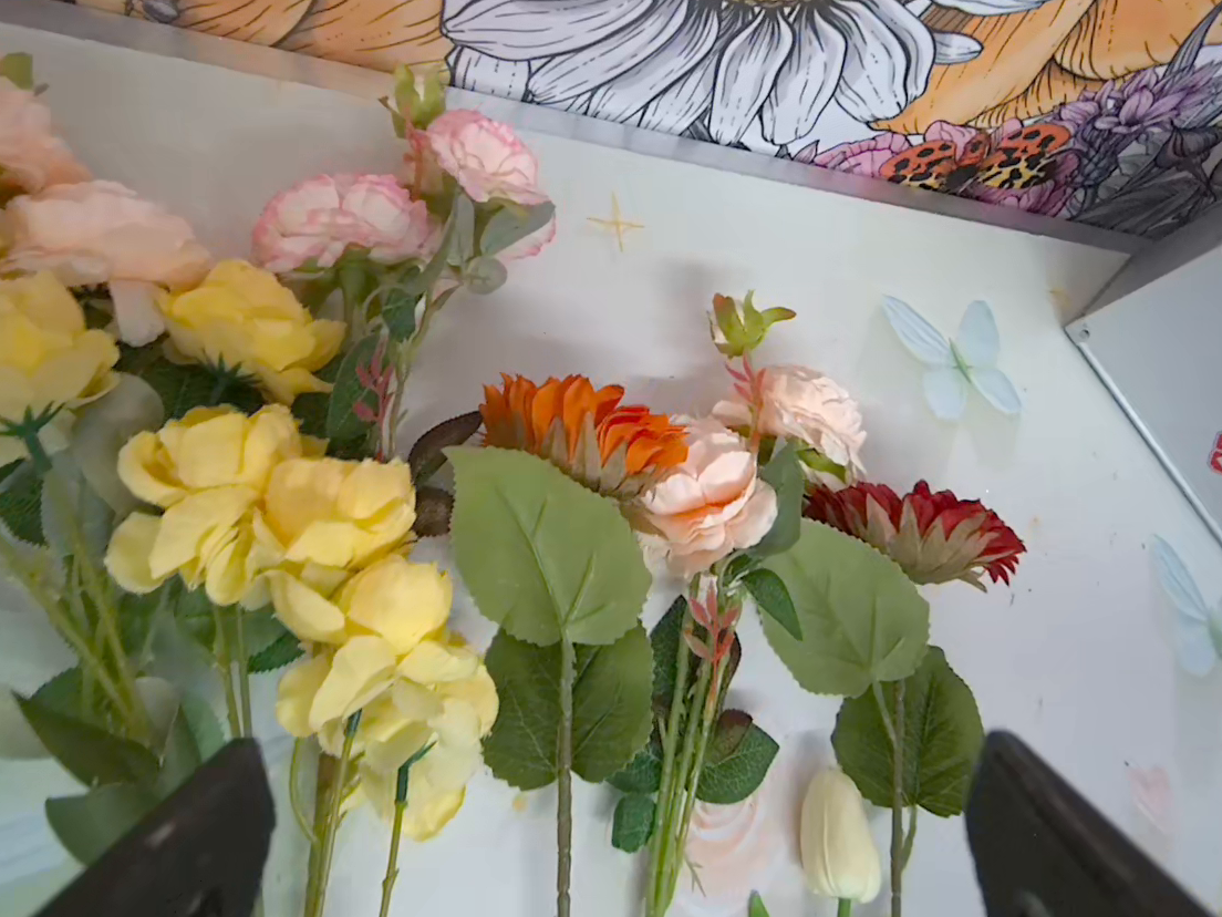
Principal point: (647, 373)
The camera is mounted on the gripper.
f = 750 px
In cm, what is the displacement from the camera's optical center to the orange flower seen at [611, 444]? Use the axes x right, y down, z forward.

(-0.7, 2.9, 28.1)

